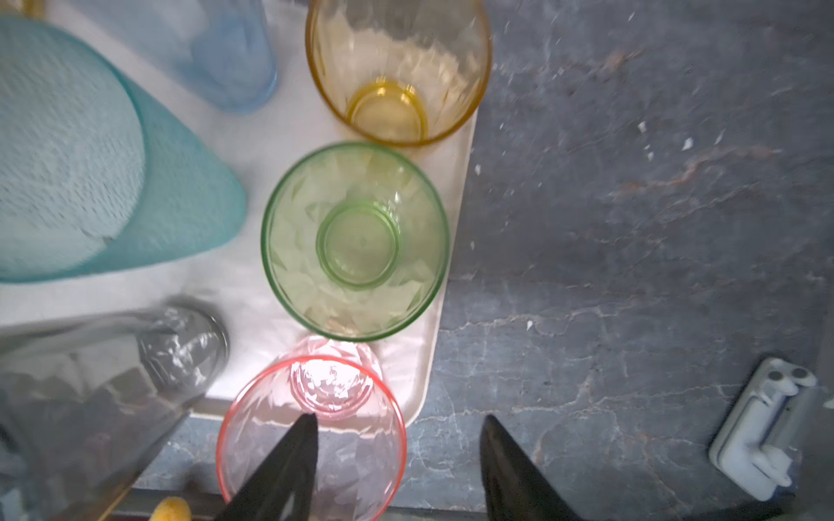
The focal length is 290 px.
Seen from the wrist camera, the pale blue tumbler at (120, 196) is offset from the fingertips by 3.6 inches to the left.
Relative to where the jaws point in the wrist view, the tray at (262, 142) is 2.6 inches up.
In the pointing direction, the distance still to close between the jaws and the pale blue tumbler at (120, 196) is 1.2 inches.
